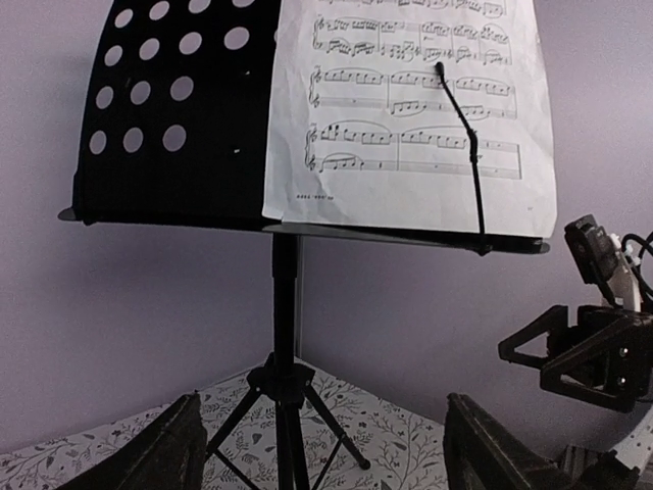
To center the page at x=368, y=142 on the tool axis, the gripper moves 3 cm right and 5 cm up.
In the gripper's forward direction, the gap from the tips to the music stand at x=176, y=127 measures 20 cm.
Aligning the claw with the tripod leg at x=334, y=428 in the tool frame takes 1 cm right and 31 cm down.
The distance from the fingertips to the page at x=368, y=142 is 19 cm.
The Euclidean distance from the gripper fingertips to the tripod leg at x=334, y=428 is 37 cm.
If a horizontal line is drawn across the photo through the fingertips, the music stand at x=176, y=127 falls above it.
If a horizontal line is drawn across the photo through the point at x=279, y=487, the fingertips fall above it.
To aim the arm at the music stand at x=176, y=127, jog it 12 cm left and 6 cm up.
